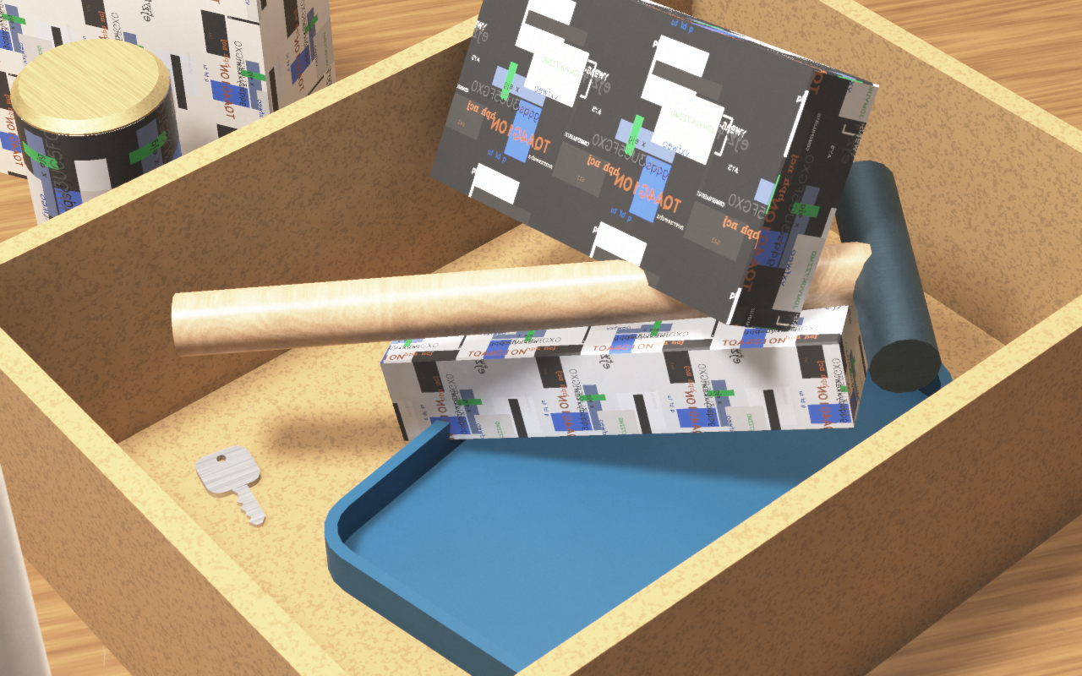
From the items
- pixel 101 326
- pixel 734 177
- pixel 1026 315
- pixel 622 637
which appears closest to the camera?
pixel 622 637

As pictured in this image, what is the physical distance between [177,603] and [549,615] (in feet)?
0.530

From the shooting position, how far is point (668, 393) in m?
0.852

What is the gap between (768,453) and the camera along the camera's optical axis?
89.7cm

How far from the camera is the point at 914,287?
816mm

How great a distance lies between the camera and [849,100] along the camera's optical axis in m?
0.801

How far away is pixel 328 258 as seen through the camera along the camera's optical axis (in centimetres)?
93.8

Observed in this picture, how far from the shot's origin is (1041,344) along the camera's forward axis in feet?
2.548

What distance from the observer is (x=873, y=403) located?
91.9cm

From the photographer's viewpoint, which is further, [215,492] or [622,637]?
[215,492]

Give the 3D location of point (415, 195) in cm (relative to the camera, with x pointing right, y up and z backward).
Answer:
(-5.5, 6.3, -95.4)

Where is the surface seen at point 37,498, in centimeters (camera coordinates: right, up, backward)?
(-18.9, -6.1, -81.3)

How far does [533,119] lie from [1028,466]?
0.789 ft

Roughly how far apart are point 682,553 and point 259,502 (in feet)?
0.571

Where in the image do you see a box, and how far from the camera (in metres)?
(658, 147), 0.832 metres

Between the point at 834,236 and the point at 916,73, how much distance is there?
4.49 inches

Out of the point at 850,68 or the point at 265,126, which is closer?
the point at 265,126

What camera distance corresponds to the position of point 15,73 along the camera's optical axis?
3.290 ft
